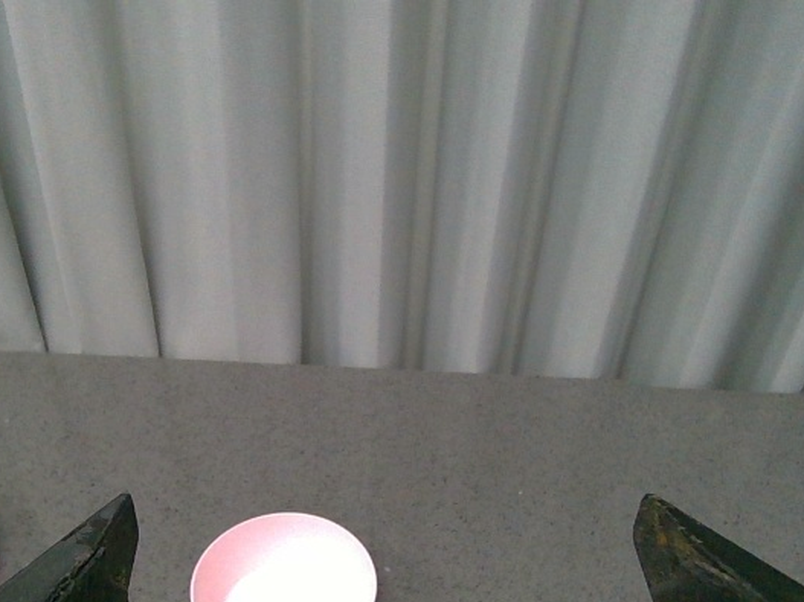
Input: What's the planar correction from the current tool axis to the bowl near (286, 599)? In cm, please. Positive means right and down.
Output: -3.6, 29.0
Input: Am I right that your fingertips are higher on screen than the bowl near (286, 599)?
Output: yes
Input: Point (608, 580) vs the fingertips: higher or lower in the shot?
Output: lower
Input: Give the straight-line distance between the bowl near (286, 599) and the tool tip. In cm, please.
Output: 36.6
